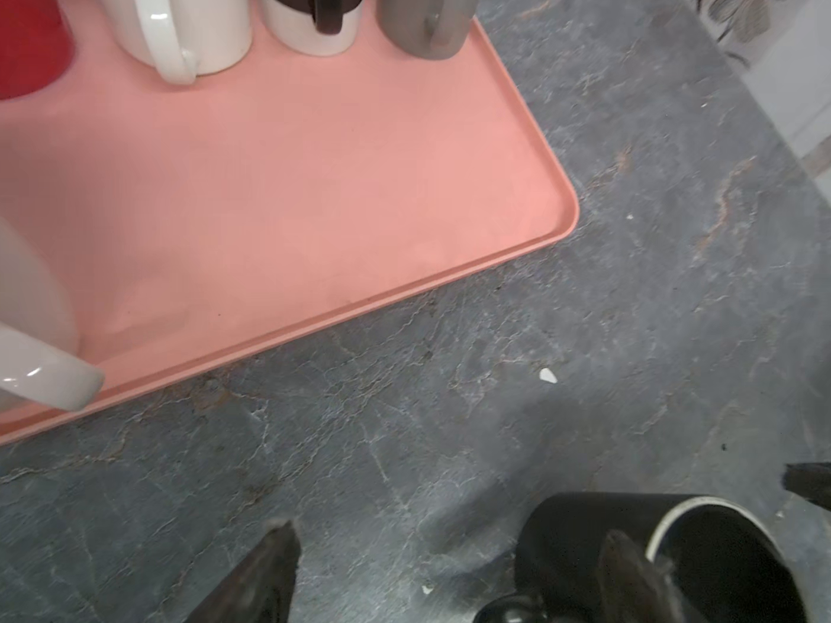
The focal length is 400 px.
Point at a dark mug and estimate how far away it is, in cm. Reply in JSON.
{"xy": [323, 6], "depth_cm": 22.1}
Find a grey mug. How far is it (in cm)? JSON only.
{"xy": [425, 3], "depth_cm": 28.1}
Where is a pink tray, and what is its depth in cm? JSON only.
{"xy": [232, 210], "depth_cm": 23.6}
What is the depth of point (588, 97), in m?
0.38
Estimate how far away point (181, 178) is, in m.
0.23
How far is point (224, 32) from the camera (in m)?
0.24
